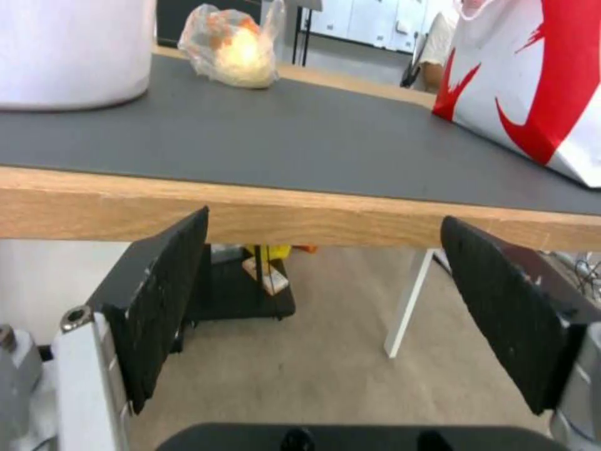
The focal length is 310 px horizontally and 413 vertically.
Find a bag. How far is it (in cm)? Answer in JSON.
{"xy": [226, 46], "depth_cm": 37.6}
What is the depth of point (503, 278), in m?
0.094
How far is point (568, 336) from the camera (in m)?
0.074
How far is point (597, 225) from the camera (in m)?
0.272
